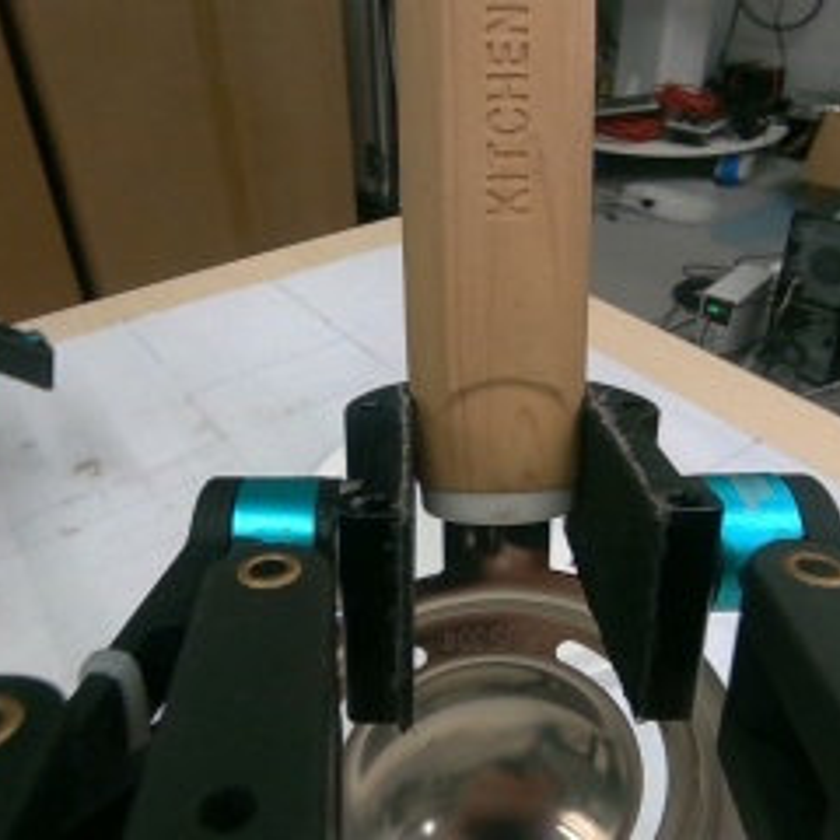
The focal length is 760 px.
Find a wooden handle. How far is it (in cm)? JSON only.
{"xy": [498, 225], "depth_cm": 9.6}
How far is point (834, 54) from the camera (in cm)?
294.5
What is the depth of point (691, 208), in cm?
259.1
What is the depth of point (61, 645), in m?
0.346
